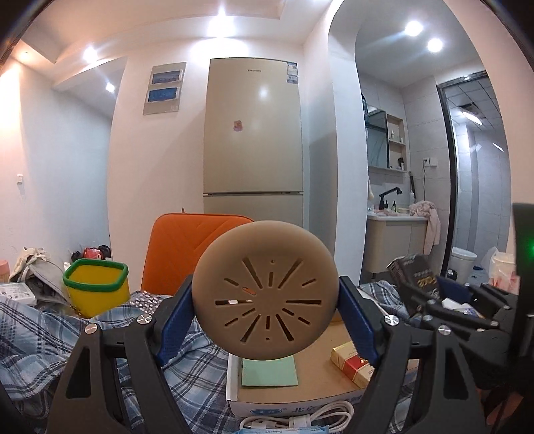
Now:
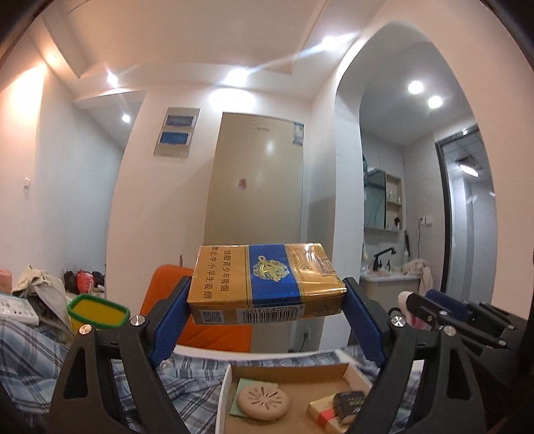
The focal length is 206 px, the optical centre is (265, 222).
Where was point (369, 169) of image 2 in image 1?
[369, 109]
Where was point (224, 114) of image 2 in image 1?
[211, 60]
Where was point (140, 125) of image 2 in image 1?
[125, 90]
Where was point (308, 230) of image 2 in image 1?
[310, 169]
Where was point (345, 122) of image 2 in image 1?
[341, 61]
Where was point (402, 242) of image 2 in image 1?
[406, 182]
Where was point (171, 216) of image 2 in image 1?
[168, 171]
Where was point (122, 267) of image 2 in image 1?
[126, 233]
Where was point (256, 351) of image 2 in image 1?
hidden
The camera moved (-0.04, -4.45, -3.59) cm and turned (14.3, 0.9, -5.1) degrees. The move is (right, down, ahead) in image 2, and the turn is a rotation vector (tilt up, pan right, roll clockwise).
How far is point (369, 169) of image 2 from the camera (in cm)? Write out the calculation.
In image 1: (369, 109)
Lens distortion: too large to triangulate
Depth by eye ~ 186.3 cm
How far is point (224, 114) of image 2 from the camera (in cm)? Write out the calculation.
In image 1: (211, 60)
Lens distortion: too large to triangulate
Depth by eye ~ 111.5 cm
